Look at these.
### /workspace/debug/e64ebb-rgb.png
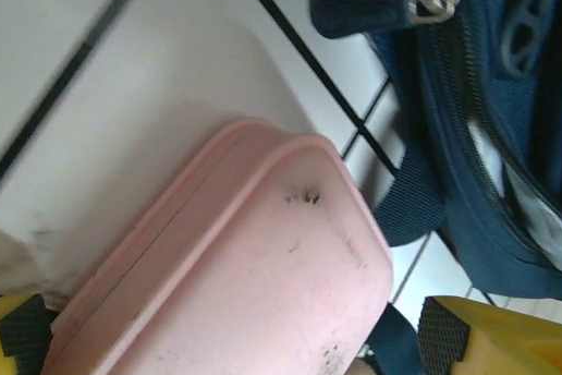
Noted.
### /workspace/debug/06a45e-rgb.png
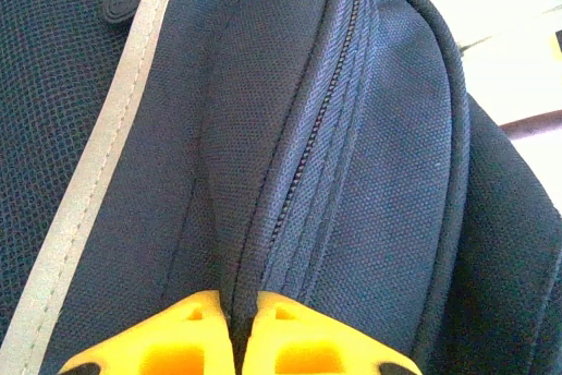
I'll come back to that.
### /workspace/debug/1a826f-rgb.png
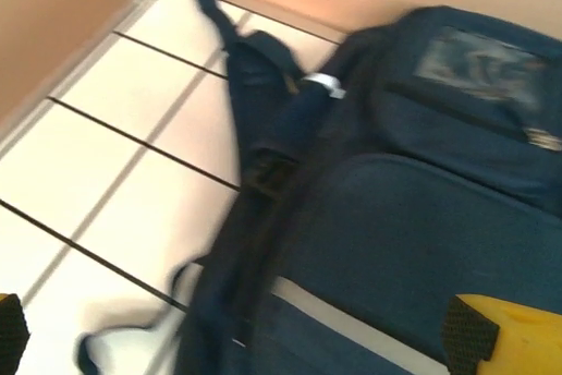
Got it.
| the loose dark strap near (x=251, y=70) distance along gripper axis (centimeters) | 31.3 |
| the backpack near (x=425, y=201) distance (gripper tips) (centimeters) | 17.1 |
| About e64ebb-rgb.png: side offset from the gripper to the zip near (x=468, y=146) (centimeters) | 7.9 to the right |
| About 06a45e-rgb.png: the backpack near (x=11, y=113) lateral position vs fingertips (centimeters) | 6.6 to the left |
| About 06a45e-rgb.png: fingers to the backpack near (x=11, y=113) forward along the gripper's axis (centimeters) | 5.1 |
